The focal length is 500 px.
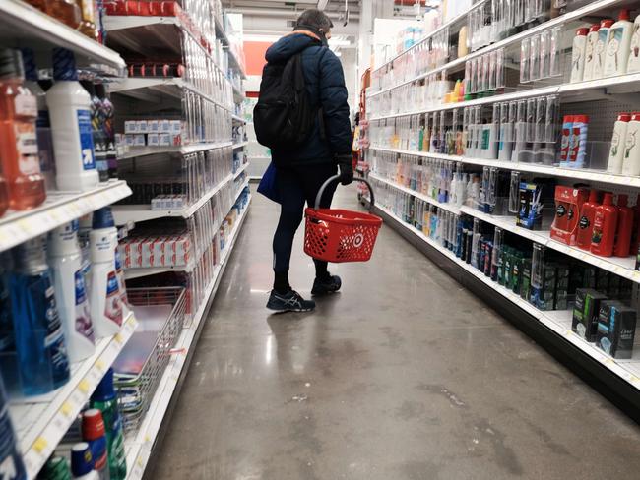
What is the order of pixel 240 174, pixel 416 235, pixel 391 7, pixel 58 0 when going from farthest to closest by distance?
pixel 391 7 > pixel 240 174 > pixel 416 235 > pixel 58 0

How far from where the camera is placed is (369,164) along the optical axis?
875 centimetres

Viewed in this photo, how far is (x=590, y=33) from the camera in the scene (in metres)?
2.50

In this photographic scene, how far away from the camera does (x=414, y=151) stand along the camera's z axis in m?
5.62

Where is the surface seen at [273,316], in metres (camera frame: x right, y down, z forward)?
(-0.32, 0.52, 3.41)

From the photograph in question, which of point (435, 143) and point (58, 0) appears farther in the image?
point (435, 143)

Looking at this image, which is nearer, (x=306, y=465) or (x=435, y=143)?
(x=306, y=465)

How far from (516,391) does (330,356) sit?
977 millimetres

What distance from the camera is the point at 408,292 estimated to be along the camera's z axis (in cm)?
398

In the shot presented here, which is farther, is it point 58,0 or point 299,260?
point 299,260

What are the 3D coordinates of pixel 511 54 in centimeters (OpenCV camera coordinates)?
(140, -136, 364)

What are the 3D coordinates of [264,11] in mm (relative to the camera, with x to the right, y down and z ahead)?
(-1503, -6187, 13414)

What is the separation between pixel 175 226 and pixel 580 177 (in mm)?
2232

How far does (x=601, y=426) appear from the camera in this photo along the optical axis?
7.02ft

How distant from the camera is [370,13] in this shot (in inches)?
467

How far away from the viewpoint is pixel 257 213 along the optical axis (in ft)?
25.6

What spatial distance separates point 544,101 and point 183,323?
2547 mm

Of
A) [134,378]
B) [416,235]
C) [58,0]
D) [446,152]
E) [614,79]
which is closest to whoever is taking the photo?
[58,0]

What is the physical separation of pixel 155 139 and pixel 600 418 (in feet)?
7.97

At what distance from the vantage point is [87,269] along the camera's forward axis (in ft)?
4.17

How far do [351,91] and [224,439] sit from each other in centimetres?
1688

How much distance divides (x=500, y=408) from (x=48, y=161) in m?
2.07

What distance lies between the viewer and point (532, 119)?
321cm
